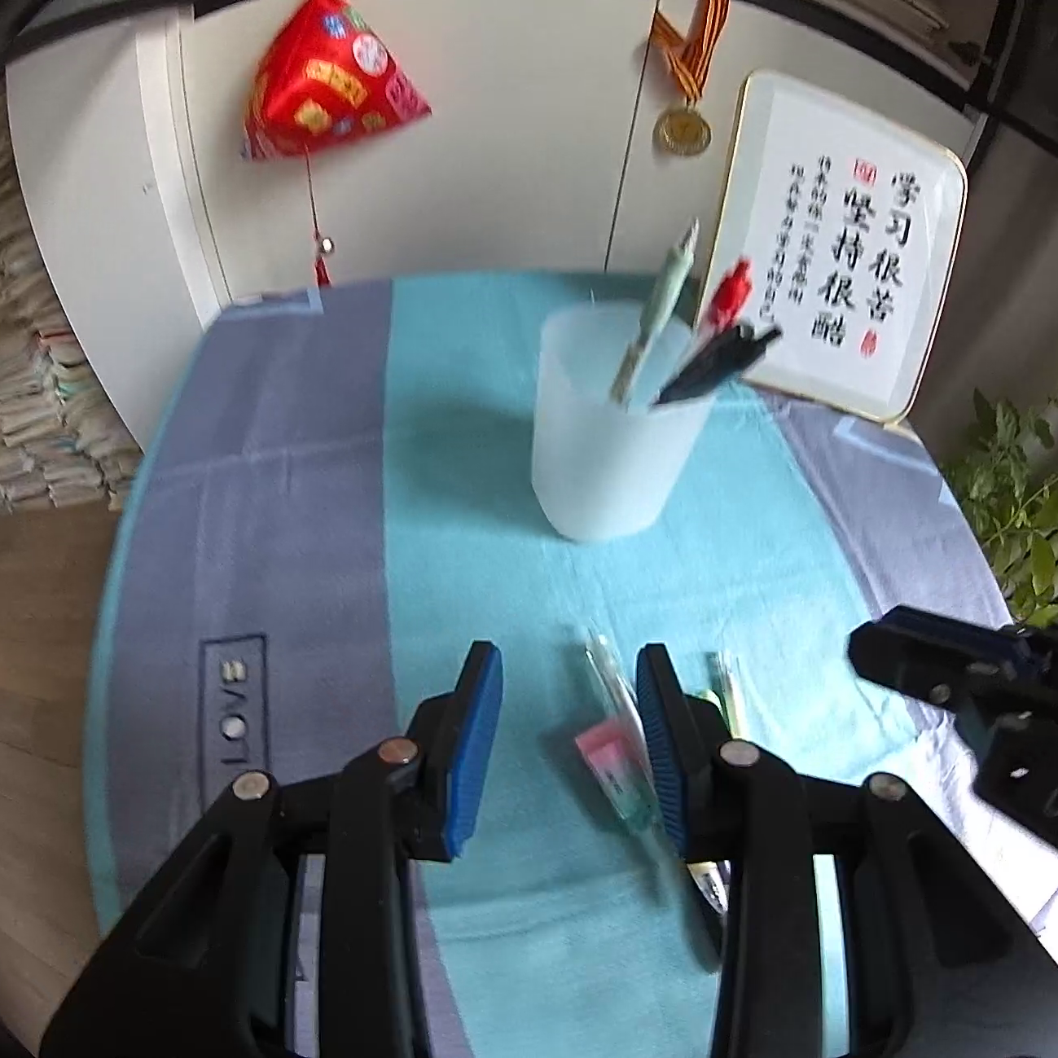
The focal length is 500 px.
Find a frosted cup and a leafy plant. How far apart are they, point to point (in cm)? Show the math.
Frosted cup: at (606, 465), depth ≈ 19.6 cm
Leafy plant: at (1000, 490), depth ≈ 42.5 cm
Offset across the image ≈ 48.4 cm
Depth offset = 42.5 − 19.6 = 22.9 cm
Total distance = √(offset across the image² + depth offset²) = √(48.4² + 22.9²) = 53.5 cm
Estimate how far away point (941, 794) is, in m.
0.190
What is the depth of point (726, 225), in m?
0.278
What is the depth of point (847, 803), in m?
0.065
